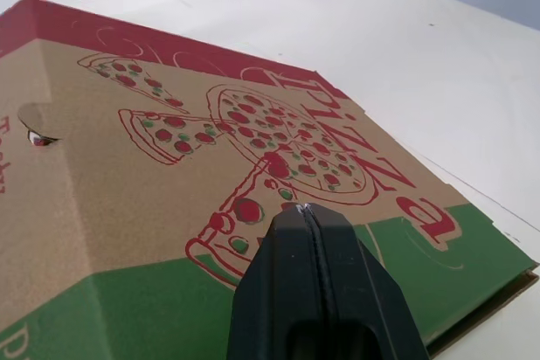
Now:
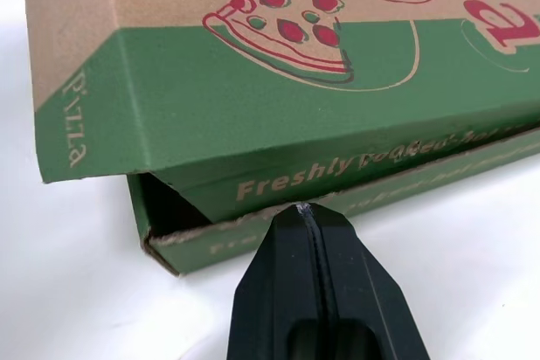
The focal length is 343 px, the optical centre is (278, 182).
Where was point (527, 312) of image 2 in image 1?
out of view
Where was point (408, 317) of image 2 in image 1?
on the gripper
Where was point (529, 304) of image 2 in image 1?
out of view
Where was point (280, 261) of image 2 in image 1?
on the gripper
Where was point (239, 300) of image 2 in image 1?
on the gripper
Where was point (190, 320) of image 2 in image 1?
out of view
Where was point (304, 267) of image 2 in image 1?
on the gripper
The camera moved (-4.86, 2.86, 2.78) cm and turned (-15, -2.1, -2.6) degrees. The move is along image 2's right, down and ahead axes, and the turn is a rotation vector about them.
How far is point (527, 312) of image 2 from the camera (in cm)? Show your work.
Match in image 1: out of view, so can't triangulate
Depth by eye ≈ 15.4 cm
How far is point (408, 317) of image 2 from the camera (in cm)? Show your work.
Match in image 1: it moves with the camera, so can't triangulate
Depth by eye ≈ 6.1 cm
